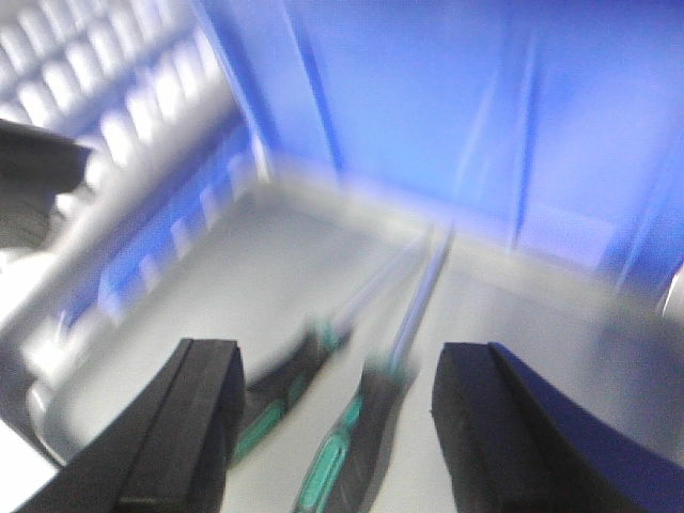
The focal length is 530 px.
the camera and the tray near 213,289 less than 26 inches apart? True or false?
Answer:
True
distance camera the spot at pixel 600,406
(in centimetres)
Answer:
That's 29.8 centimetres.
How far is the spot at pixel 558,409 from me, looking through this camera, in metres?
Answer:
Close to 0.085 metres.
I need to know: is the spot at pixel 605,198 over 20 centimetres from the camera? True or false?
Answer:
True
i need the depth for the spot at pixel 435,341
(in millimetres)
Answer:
Approximately 343 millimetres.
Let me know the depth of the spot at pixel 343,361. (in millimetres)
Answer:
It's about 347 millimetres away.
